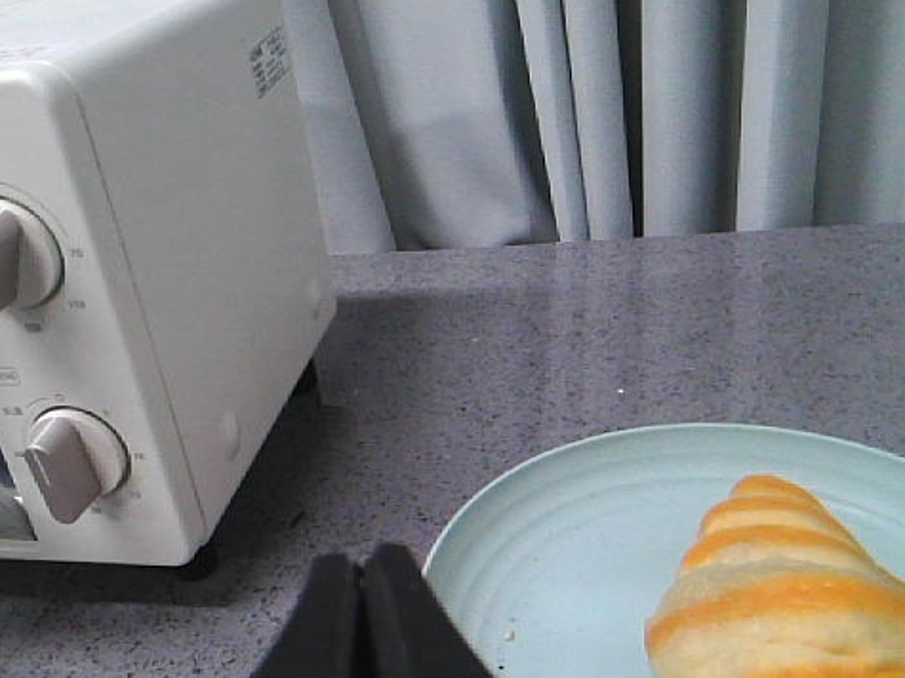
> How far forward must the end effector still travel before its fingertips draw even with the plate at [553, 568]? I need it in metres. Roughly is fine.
Looks like 0.20m.
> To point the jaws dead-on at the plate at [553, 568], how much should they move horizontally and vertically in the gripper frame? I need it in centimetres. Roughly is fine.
Move the gripper 7cm right and 12cm down.
